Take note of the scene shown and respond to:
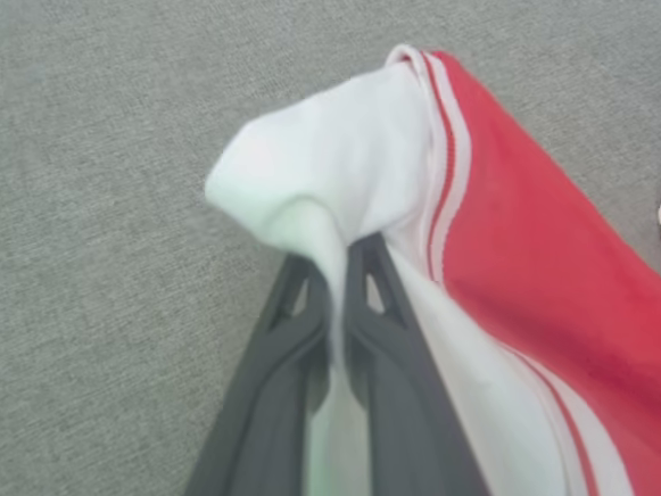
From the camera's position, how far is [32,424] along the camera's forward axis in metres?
0.174

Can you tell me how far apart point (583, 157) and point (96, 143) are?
202mm

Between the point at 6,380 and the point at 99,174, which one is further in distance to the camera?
the point at 99,174

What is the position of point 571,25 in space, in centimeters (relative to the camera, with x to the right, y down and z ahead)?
(12.5, -11.5, 27.1)

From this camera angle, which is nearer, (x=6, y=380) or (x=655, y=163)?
(x=6, y=380)

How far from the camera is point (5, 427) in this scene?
6.83 inches

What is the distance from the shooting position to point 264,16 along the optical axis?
0.257 m

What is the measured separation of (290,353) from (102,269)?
0.140 meters

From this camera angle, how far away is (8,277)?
7.56 inches

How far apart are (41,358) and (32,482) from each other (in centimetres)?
3.6

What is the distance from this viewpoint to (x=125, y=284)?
19.4 cm

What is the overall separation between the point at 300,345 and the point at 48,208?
0.162 meters

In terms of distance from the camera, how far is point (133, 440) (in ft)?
0.573

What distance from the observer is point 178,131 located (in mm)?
222

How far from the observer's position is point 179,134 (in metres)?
0.222

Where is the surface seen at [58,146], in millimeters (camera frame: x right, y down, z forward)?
(-104, -39, 216)
